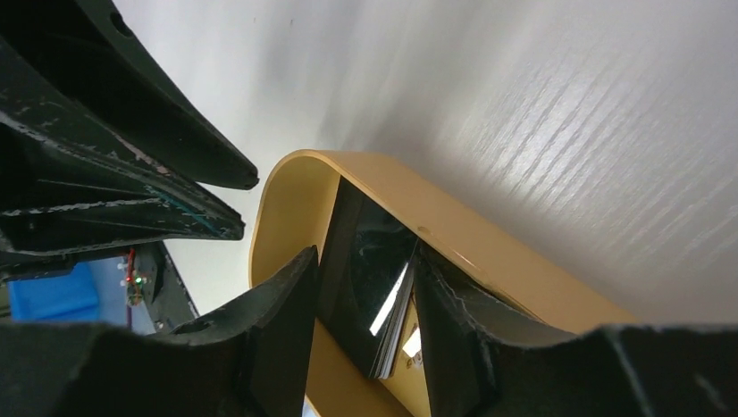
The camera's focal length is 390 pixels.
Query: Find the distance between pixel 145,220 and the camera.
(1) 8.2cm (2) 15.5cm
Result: 2
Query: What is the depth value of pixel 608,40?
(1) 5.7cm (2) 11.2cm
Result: 2
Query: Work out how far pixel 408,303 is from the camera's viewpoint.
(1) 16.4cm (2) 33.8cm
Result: 1
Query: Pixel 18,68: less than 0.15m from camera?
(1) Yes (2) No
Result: 1
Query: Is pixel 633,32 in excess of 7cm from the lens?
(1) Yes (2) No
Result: 1
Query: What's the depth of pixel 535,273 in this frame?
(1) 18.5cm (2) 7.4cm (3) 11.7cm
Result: 3
